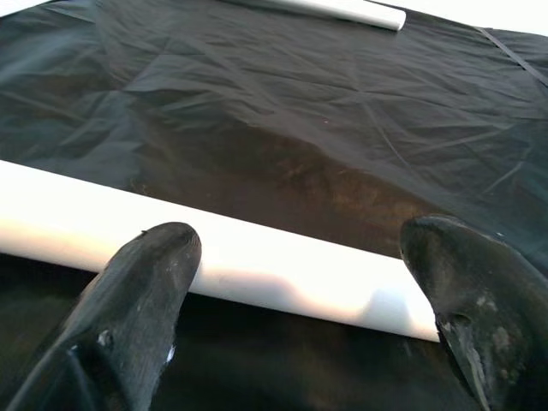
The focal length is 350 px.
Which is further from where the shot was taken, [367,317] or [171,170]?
[171,170]

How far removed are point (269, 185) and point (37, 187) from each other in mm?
105

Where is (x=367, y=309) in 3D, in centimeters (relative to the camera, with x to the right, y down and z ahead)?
(3.4, 3.9, 12.6)

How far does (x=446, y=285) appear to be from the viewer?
78mm

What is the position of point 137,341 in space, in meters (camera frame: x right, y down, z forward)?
(-0.026, 0.026, 0.065)

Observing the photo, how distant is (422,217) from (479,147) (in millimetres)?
201

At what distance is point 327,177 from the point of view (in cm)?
19.6

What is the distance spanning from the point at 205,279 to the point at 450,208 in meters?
0.146

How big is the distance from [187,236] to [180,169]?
0.336 ft

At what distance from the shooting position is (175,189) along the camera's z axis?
0.177 metres

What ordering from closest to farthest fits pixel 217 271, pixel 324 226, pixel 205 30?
pixel 217 271, pixel 324 226, pixel 205 30

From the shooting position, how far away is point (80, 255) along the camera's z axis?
0.404 feet

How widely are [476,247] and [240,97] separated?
212 millimetres

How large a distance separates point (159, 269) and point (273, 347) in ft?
0.242

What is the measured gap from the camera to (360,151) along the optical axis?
0.223m

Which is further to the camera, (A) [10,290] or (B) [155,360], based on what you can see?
(A) [10,290]

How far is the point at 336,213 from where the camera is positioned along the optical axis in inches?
7.07

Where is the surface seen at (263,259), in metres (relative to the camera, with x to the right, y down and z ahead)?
(-0.004, 0.021, 0.125)

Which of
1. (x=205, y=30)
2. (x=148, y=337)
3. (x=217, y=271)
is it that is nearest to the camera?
(x=148, y=337)

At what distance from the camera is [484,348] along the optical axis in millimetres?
65

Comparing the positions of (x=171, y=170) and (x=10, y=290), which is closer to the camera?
(x=10, y=290)

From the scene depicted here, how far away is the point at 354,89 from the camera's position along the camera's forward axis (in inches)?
11.87

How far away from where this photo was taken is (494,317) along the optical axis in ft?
0.205
